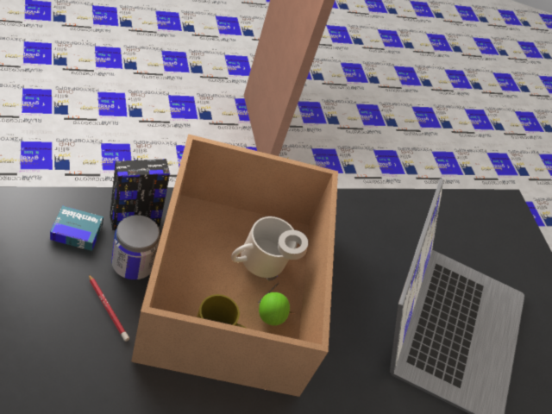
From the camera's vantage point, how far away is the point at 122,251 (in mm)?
1228

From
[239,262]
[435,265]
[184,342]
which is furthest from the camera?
[435,265]

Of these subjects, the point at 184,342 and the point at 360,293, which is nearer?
the point at 184,342

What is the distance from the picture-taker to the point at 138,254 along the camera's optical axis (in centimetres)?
122.9

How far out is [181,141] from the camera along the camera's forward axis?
2.811 metres

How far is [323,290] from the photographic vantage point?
1184 mm

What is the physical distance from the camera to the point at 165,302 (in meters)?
1.274

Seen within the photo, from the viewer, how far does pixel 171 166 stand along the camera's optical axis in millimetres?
2710

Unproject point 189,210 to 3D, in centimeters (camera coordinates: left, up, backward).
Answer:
(17.8, -0.6, -142.3)

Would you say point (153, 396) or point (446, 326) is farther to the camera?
point (446, 326)

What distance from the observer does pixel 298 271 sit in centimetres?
139.4

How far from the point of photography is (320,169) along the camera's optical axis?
135.1 centimetres

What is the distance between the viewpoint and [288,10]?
249.3 cm

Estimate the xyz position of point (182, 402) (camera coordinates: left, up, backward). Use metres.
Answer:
(0.157, -0.329, -1.166)

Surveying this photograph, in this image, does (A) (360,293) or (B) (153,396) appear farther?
(A) (360,293)

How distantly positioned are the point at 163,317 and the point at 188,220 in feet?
1.201

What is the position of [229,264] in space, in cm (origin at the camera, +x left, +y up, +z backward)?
(9.1, -11.3, -136.3)

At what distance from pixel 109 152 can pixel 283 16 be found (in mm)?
838

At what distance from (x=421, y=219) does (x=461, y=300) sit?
221 millimetres

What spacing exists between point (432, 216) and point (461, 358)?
0.285 meters

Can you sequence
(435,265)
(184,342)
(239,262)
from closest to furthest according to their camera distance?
(184,342), (239,262), (435,265)

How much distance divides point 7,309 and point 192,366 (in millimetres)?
335

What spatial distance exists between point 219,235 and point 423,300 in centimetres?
43.5
